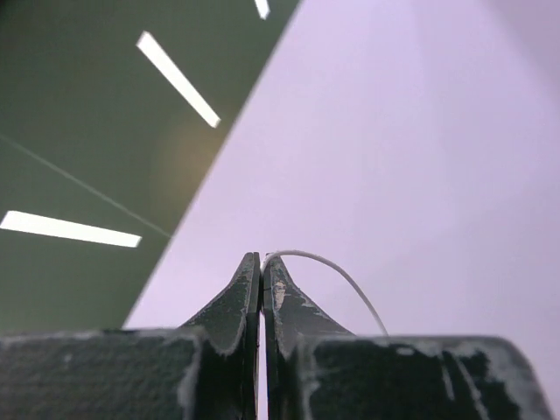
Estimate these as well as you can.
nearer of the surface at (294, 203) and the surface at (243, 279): surface at (243, 279)
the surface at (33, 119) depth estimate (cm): 123
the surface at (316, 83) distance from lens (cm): 68
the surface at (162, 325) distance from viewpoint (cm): 67
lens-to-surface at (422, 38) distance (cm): 66
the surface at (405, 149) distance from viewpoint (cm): 64
